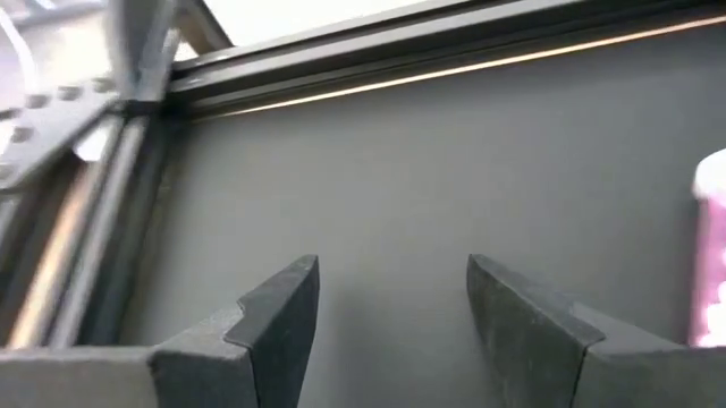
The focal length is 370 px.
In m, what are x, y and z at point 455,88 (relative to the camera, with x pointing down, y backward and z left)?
(-0.045, -0.138, -0.034)

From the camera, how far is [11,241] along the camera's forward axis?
14.2 centimetres

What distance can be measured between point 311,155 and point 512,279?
3.47 inches

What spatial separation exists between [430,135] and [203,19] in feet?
0.499

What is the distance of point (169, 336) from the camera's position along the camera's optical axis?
124mm

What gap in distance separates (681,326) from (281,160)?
13.3cm

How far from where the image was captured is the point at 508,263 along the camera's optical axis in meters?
0.107

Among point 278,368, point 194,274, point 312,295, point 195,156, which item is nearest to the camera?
point 278,368

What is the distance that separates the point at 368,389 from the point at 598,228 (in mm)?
80

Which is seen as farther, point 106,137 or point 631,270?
point 106,137

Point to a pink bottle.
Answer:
(714,255)

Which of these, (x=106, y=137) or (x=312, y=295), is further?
(x=106, y=137)

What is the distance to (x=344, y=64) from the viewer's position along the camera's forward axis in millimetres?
151

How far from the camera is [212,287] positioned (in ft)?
0.421

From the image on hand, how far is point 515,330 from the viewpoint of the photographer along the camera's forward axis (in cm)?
8.1

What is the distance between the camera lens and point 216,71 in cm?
16.1

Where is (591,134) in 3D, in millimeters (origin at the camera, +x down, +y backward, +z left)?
(-23, -117, -72)

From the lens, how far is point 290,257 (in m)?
0.125
